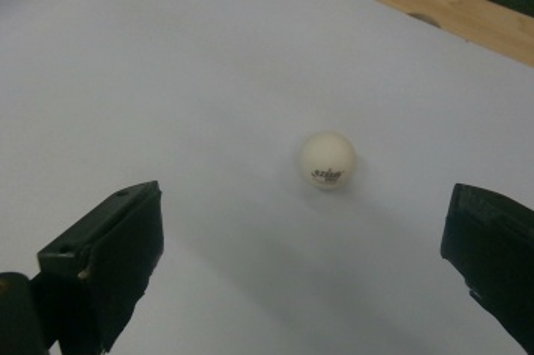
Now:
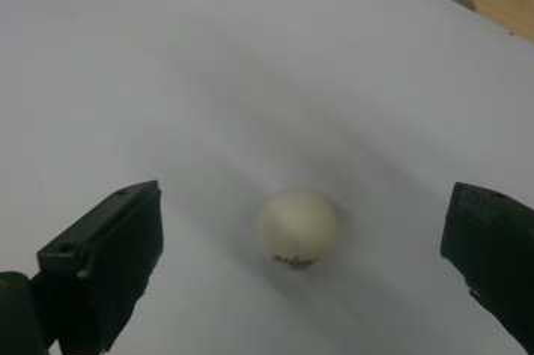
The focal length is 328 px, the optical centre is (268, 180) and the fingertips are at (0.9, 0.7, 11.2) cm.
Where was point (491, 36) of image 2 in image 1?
[452, 43]
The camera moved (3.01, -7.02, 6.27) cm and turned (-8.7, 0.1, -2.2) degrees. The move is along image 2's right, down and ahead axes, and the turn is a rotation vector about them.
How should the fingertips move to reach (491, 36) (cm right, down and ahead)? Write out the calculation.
In image 1: (452, 43)
Lens distortion: small
Without the rotation = (452, 43) rotated by (8.7, -0.1, 2.2) degrees = (472, -12)
Disparity in y = -12 − 36 = -48 px
Pixels from centre = -12 − 180 = -192 px
Depth = (focal length × move down − pixels from centre × move ahead) ÷ disparity = (328 × (-7.02) − (-192) × 6.27) ÷ (-48) = (-2302.56 − (-1203.84)) ÷ (-48) = -1098.72 ÷ (-48) = 22.9 cm
Right of the camera = (x − centre x) × depth ÷ focal length = (491 − 268) × 22.9 ÷ 328 = 15.6 cm
Down from the camera = (y − centre y) × depth ÷ focal length = (36 − 180) × 22.9 ÷ 328 = -10.1 cm
From the fingertips = (right, down, depth) − fingertips = (15.6, -10.1, 22.9) − (0.9, 0.7, 11.2) = (14.7, -10.8, 11.7) cm
Would closing now pinch that exact spot? no
